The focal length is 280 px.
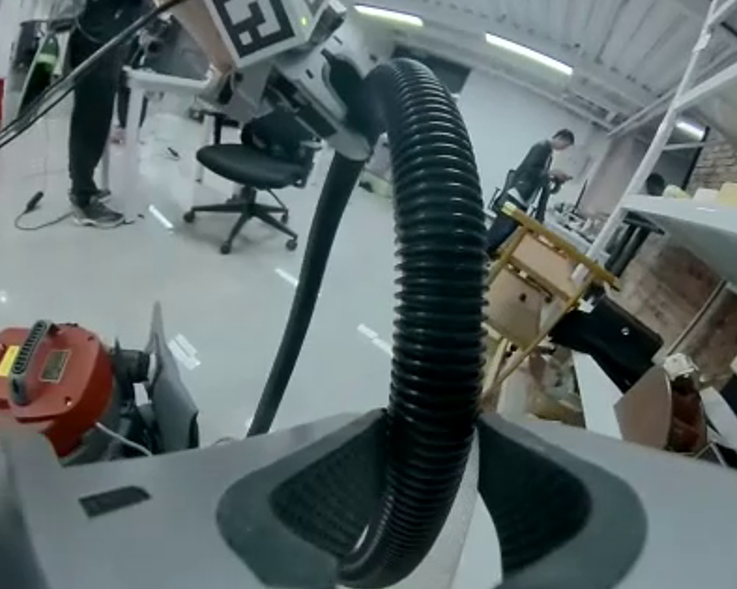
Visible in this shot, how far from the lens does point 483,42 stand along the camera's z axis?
3.115 meters

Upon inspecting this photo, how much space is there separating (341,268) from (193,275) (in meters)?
0.792

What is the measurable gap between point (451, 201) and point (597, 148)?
5.312 meters

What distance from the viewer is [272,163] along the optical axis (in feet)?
4.782

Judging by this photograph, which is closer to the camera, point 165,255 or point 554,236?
point 554,236

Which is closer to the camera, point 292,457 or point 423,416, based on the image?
point 292,457

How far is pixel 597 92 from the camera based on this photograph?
2.646 metres

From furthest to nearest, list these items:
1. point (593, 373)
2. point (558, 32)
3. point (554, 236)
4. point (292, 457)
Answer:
point (558, 32)
point (554, 236)
point (593, 373)
point (292, 457)

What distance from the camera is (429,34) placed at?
3.518 meters

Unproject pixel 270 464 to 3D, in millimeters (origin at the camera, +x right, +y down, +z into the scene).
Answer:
(-28, 46, 72)

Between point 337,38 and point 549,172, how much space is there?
8.815 ft

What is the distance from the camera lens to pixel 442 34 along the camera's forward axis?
3.397 meters

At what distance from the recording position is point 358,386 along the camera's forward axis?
1.053 meters

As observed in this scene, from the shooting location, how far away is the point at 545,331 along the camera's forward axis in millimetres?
705

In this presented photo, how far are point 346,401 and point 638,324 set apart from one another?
985 mm

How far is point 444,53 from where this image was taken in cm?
391.1

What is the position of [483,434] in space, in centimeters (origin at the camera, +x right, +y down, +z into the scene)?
(4.1, 5.4, 9.5)
